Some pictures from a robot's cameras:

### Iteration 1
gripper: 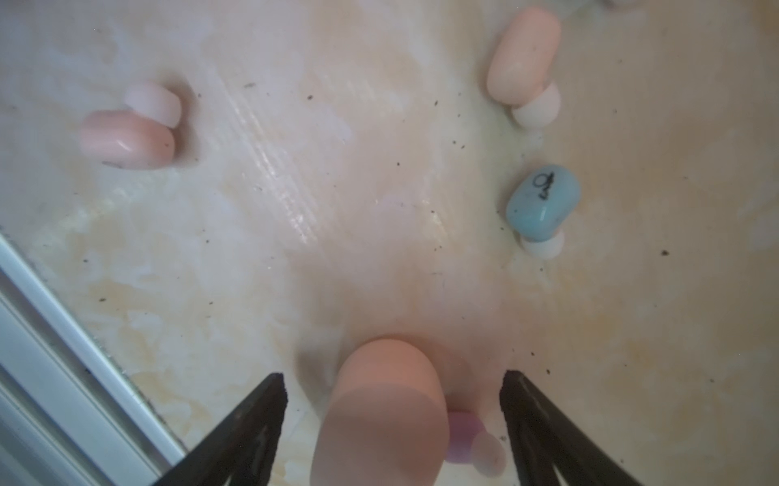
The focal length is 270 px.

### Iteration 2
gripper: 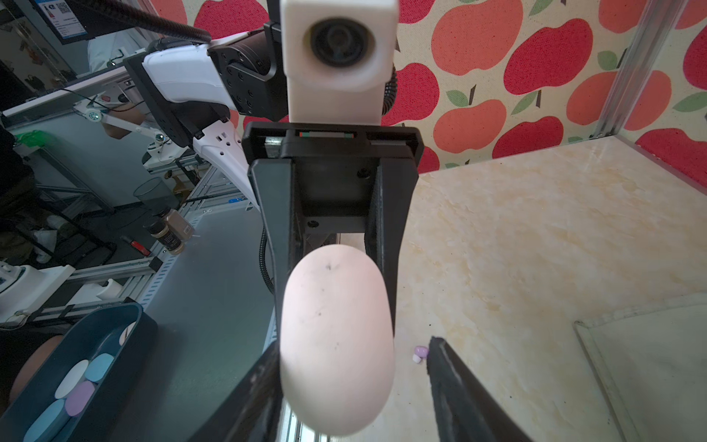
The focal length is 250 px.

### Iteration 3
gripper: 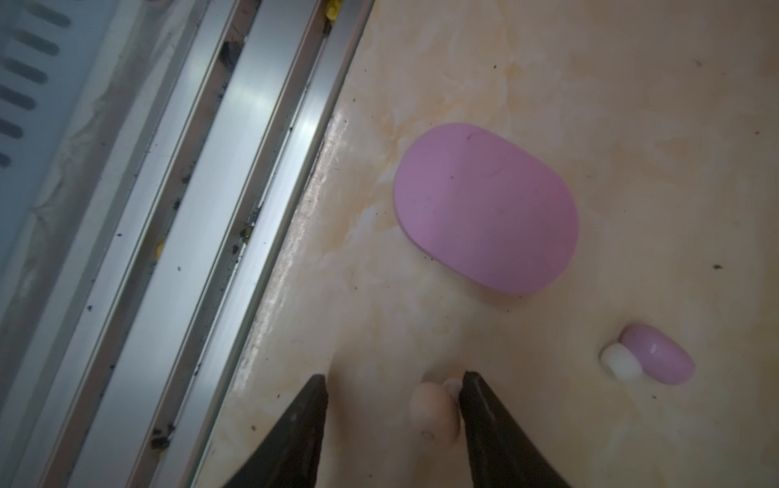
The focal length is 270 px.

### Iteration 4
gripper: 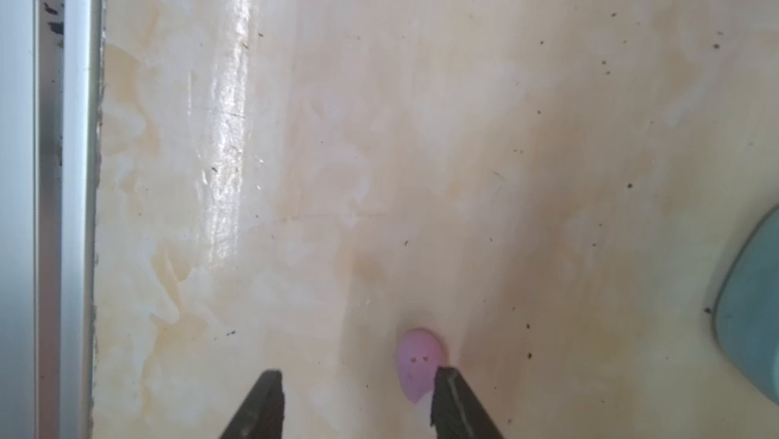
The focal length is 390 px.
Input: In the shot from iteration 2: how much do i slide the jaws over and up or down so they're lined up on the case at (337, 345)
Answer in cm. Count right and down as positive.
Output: [-0.6, -2.0]
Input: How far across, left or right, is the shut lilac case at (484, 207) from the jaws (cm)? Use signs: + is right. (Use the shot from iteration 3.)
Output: 2.7
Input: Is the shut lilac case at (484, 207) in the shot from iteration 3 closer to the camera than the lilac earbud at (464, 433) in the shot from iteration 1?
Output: Yes.
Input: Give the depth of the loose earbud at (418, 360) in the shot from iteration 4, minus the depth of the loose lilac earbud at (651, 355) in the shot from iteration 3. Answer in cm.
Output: 3.4
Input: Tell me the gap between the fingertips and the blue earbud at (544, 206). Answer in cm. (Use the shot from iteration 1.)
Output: 7.4
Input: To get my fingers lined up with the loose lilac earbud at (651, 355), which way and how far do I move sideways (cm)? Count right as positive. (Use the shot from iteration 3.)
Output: 9.1
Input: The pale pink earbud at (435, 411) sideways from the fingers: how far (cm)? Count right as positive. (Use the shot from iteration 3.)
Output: 1.4
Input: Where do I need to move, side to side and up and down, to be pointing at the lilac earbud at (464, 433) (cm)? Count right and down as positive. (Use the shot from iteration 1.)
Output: [2.8, 2.4]
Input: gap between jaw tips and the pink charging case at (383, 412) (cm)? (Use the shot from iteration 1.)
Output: 1.4
